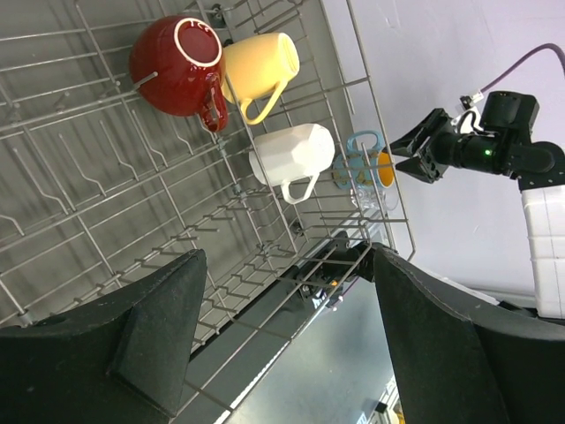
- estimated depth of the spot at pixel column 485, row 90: 69.1 cm.
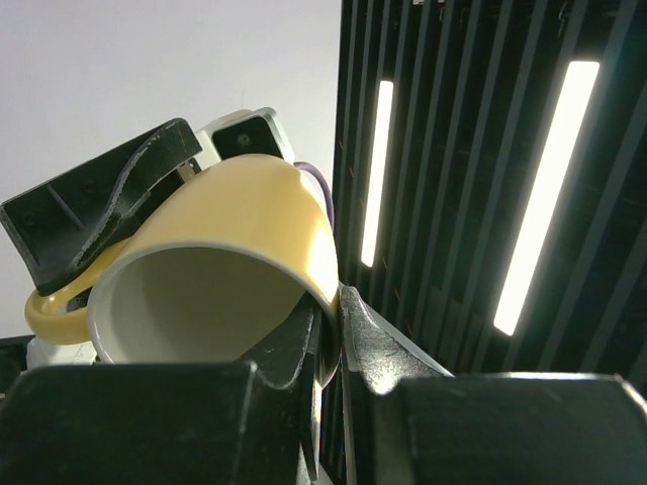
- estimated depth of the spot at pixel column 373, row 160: 256.0 cm.
